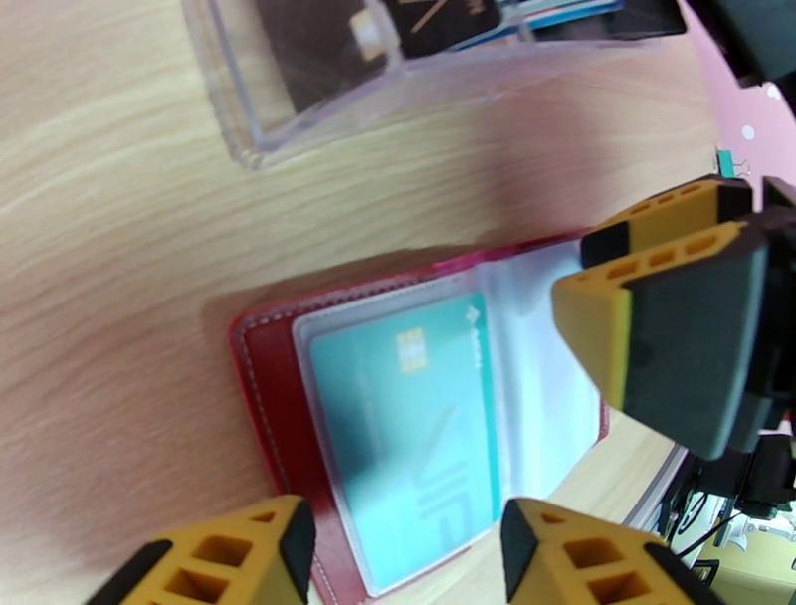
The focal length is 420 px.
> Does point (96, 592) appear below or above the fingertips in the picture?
Below.
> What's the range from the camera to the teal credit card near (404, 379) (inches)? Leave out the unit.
4
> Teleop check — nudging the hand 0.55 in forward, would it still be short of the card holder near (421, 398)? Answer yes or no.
Yes.
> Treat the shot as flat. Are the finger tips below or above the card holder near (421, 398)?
Below.
